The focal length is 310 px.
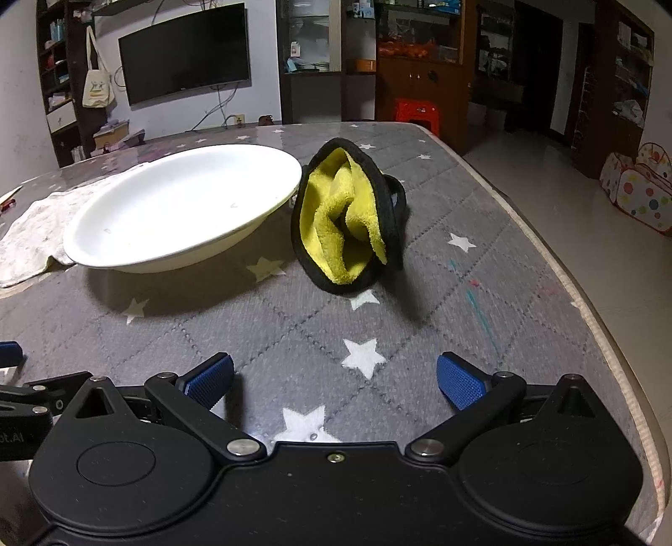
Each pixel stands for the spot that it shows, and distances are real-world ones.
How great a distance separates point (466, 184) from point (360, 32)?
205.4 cm

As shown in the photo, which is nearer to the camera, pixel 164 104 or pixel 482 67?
pixel 164 104

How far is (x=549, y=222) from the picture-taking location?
1695 millimetres

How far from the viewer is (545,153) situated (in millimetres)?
2963

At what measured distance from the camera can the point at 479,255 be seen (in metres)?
0.234

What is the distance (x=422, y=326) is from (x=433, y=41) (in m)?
2.611

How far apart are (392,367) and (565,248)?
188.1 centimetres

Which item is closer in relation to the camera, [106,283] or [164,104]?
[106,283]

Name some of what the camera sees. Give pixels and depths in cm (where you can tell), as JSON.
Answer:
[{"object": "tote bag", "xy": [97, 85]}, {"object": "tiled floor", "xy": [558, 185], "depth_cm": 223.4}, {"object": "dark television", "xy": [184, 50], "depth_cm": 165.2}, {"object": "red plastic stool", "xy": [416, 113], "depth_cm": 182.3}, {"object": "dotted play tent", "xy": [640, 195]}, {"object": "dark wooden cupboard", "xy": [422, 63], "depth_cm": 185.2}]

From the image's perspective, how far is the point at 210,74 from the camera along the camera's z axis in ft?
6.001

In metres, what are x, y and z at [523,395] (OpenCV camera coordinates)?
(0.056, 0.034, 0.076)

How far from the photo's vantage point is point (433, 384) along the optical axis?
5.88 inches

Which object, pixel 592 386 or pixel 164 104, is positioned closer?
pixel 592 386

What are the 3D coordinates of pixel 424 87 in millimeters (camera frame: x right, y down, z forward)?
(662, -1416, 1961)

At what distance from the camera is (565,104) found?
125.20 inches

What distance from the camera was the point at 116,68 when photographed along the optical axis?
1615 millimetres

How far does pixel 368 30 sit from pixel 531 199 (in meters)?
1.686

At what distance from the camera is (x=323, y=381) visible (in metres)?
0.153
